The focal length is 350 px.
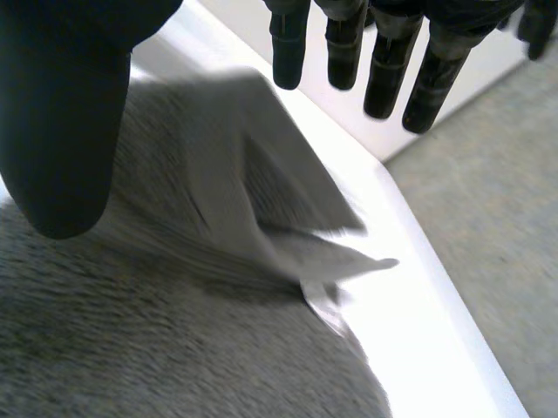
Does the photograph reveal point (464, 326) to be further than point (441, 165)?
No

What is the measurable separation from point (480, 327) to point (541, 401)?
126 millimetres

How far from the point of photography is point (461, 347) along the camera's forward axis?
518mm

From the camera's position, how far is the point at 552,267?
57.9cm

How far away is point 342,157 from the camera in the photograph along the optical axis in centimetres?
67.9

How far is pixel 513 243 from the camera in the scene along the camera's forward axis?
0.633 meters

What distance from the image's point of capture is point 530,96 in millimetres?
710

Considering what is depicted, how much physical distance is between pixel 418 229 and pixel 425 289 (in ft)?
0.681

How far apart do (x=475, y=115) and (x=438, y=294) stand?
0.450 metres

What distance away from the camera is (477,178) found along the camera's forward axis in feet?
2.378

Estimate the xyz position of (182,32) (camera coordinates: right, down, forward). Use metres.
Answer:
(-0.151, -0.281, 0.551)

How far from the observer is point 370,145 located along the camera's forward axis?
0.840m

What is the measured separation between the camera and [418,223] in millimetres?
762

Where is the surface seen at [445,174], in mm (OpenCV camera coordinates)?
(388, -72, 780)

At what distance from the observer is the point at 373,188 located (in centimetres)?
70.2

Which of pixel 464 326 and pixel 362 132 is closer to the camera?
pixel 464 326

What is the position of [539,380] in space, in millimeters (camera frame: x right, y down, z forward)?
(416, 275, 538)

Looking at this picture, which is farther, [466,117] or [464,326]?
[466,117]

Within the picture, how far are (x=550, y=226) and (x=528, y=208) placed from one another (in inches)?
1.92

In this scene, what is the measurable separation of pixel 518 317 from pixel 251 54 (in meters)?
0.679

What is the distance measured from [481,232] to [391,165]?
28.9 cm
